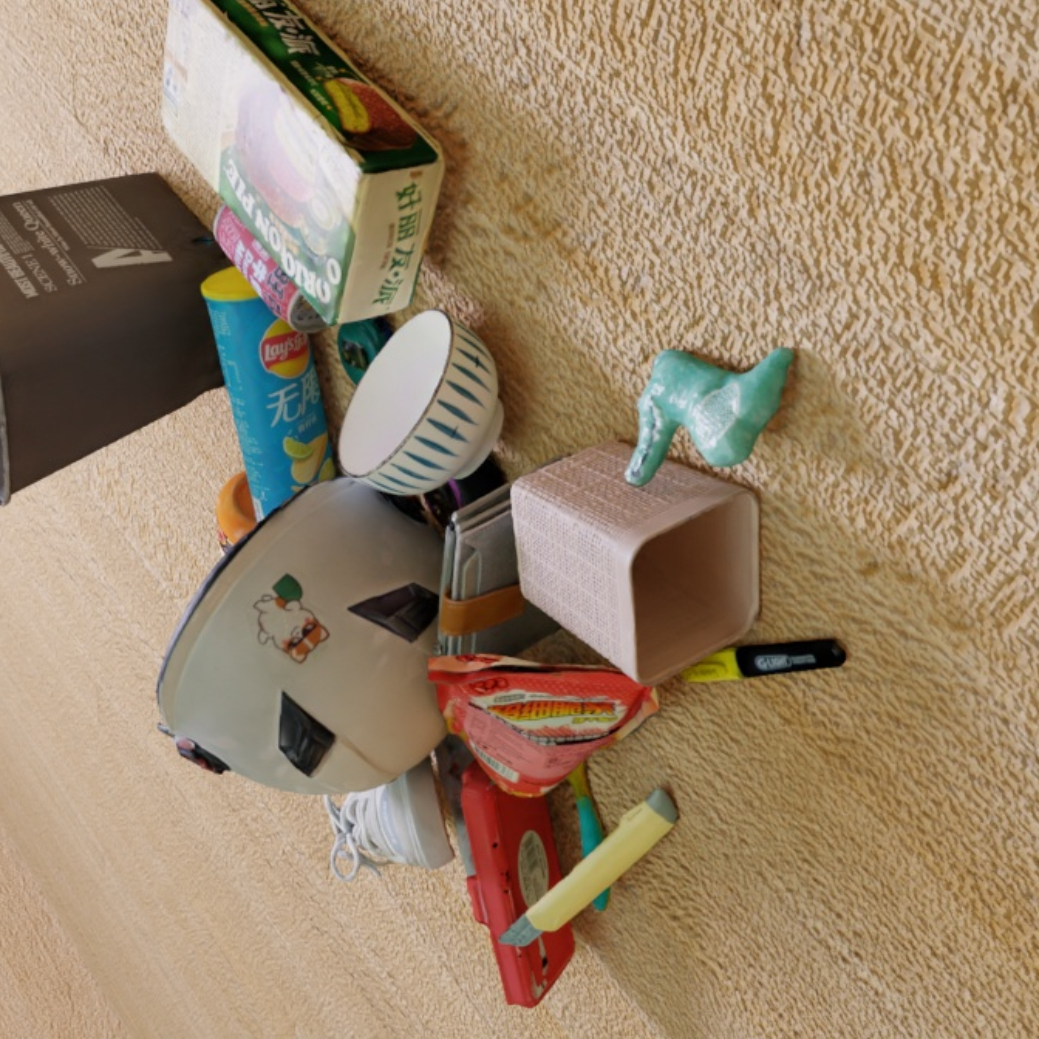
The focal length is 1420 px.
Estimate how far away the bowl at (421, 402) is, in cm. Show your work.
Edge pixels: (421, 312), (420, 495)
Actual span across the view ≈ 11.3 cm
Apparent span = √((421 − 420)² + (495 − 312)²) = 183 px
Depth = focal length × actual span ÷ apparent span = 1420 × 11.3 ÷ 183 = 87.7 cm
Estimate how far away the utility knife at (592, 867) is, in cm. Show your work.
Edge pixels: (517, 946), (671, 796)
Actual span across the view ≈ 14.3 cm
Apparent span = √((671 − 517)² + (946 − 796)²) = 215 px
Depth = focal length × actual span ÷ apparent span = 1420 × 14.3 ÷ 215 = 94.4 cm
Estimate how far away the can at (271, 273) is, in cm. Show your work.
Edge pixels: (217, 213), (315, 333)
Actual span across the view ≈ 10.5 cm
Apparent span = √((315 − 217)² + (333 − 213)²) = 155 px
Depth = focal length × actual span ÷ apparent span = 1420 × 10.5 ÷ 155 = 96.2 cm
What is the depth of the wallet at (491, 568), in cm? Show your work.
Edge pixels: (505, 484), (505, 655)
Actual span across the view ≈ 10.3 cm
Apparent span = 655 − 484 = 171 px
Depth = focal length × actual span ÷ apparent span = 1420 × 10.3 ÷ 171 = 85.5 cm
